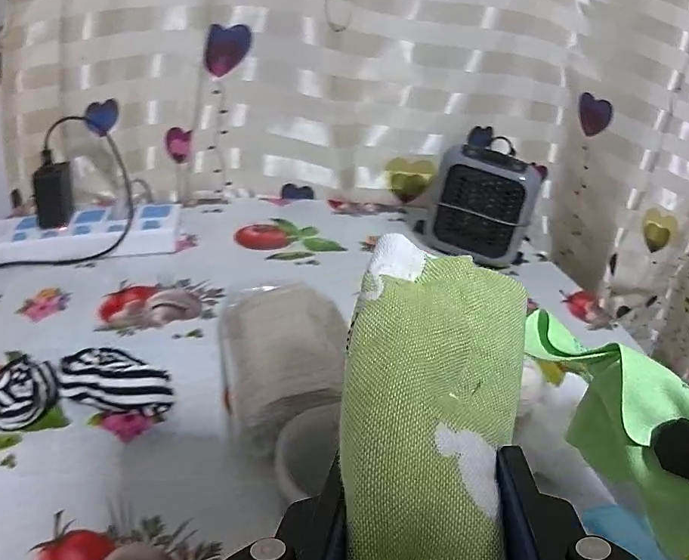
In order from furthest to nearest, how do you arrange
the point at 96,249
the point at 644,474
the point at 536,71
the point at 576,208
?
1. the point at 576,208
2. the point at 536,71
3. the point at 96,249
4. the point at 644,474

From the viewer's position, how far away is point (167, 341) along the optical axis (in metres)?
0.362

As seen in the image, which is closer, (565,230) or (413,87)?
(413,87)

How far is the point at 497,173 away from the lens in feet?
1.618

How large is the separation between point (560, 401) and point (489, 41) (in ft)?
1.573

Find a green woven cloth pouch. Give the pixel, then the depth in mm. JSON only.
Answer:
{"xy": [427, 402], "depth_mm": 99}

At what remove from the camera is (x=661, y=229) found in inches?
25.66

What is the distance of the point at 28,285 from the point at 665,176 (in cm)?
87.0

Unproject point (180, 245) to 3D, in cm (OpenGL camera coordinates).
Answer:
(-18.4, 4.2, -49.9)

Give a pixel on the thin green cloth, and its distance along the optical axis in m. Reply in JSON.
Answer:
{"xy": [631, 417], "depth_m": 0.138}

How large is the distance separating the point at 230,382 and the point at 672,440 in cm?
25.0

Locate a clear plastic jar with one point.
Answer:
(283, 379)

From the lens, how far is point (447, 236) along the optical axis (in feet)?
1.787

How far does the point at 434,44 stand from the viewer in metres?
0.541

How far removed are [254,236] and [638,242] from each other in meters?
0.597

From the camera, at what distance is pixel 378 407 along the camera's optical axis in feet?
0.317

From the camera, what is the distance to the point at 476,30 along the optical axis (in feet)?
1.740

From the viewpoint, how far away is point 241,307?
31.7cm

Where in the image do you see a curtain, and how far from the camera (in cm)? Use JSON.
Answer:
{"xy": [389, 17], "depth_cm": 51.6}

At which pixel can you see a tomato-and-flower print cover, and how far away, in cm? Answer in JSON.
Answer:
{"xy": [49, 508], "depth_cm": 21.8}

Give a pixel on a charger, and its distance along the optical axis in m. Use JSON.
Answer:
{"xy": [54, 195], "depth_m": 0.437}

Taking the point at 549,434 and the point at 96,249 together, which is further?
the point at 96,249

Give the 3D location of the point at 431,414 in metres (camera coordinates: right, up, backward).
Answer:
(0.019, -0.029, -0.097)
